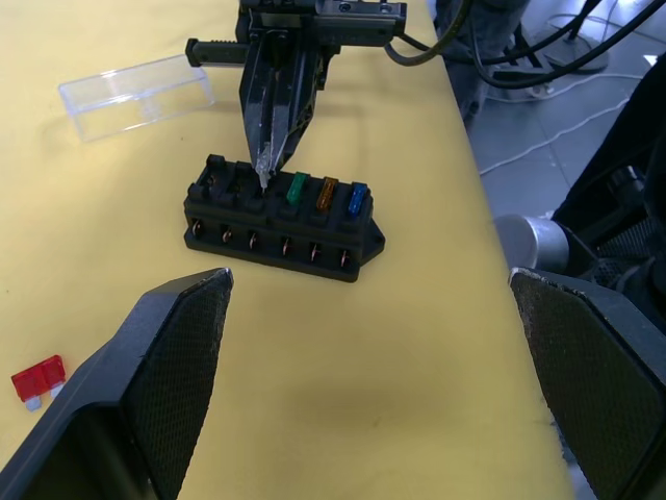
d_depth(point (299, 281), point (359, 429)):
2 inches
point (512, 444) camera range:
6 inches
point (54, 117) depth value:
11 inches
